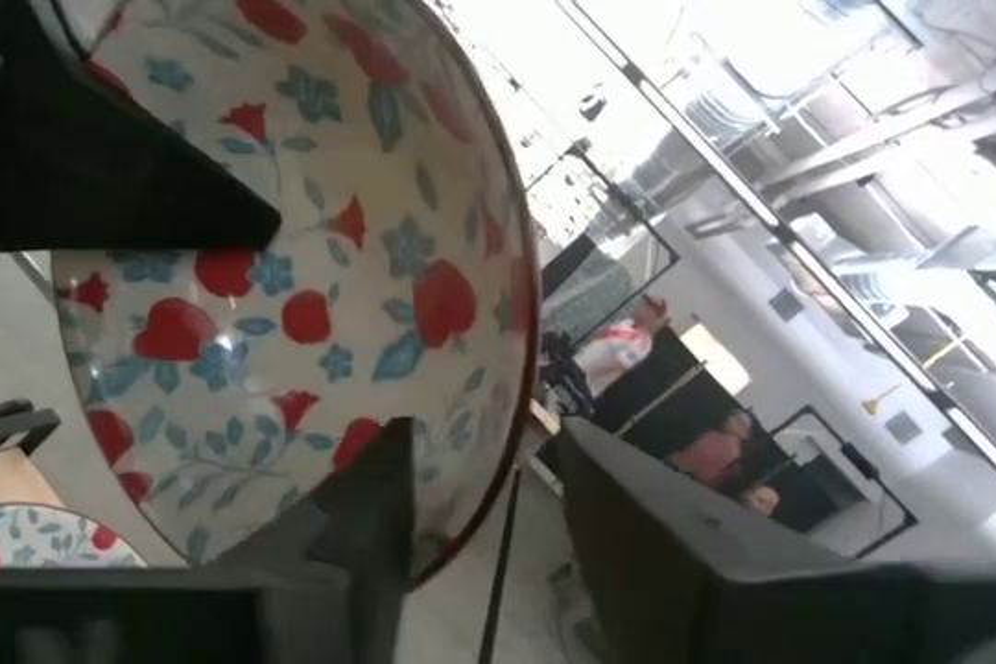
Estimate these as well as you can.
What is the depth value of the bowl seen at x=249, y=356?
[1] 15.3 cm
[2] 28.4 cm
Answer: 1
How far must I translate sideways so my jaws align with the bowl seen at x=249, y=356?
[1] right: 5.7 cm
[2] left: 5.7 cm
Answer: 2
